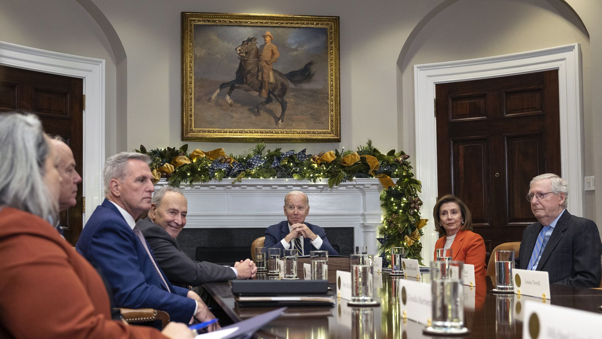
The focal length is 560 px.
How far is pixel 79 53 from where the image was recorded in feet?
18.3

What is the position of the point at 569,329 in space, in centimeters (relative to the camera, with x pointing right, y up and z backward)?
(43, -26, -91)

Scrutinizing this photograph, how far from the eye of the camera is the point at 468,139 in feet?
18.8

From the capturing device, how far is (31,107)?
5207 millimetres

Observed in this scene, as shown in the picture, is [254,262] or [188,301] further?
[254,262]

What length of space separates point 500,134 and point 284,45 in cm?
234

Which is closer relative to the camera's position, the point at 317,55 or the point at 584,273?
the point at 584,273

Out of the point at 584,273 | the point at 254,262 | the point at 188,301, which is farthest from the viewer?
the point at 254,262

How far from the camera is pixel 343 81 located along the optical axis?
5.89m

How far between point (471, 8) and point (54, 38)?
4.18 meters

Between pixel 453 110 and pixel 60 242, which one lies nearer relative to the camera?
pixel 60 242

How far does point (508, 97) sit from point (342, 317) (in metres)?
4.61

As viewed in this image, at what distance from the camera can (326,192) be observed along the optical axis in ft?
18.4

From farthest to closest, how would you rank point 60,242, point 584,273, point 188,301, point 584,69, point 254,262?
point 584,69
point 254,262
point 584,273
point 188,301
point 60,242

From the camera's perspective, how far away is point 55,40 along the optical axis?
5.44 metres

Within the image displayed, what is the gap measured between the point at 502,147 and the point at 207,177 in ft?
9.50

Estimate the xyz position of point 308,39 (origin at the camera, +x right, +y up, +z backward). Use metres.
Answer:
(0.08, 1.35, -5.81)

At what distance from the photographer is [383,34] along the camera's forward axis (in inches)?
232

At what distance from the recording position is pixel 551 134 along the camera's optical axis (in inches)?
209

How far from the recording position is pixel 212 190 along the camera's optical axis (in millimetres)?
5465

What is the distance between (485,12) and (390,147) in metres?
1.68

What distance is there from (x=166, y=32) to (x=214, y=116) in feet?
3.25

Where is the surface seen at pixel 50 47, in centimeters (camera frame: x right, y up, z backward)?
(-241, 117, -540)
